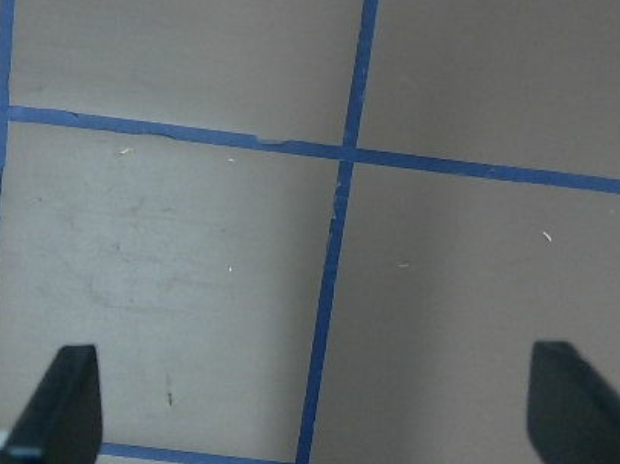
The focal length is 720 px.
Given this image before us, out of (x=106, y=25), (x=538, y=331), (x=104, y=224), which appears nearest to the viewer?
(x=106, y=25)

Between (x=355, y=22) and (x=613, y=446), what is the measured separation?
0.402 metres

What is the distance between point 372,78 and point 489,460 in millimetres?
296

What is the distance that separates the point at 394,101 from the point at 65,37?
22.8 centimetres

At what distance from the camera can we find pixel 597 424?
119 mm

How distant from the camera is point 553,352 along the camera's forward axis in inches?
5.49

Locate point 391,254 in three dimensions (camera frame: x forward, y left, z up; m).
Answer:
(0.515, -0.057, -0.016)

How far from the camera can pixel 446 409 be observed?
54.5cm

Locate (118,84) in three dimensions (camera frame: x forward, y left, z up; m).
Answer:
(0.475, 0.130, 0.100)

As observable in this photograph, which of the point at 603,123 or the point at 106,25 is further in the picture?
the point at 603,123

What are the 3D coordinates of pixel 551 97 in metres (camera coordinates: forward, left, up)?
(0.497, -0.165, 0.093)

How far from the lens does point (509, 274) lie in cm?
52.4

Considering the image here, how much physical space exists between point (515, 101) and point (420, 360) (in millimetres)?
196

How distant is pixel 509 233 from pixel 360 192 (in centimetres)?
11.0

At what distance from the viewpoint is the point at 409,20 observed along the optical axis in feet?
1.572

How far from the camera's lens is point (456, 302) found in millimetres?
526

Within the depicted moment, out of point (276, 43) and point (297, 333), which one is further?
point (297, 333)

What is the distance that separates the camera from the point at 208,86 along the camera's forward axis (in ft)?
1.575

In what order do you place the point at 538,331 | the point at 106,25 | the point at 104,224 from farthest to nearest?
the point at 538,331 → the point at 104,224 → the point at 106,25

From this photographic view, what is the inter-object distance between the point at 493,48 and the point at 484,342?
209 mm

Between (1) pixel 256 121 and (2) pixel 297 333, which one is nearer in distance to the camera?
(1) pixel 256 121

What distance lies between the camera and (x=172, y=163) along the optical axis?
19.29 inches

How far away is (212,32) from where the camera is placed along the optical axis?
472 millimetres
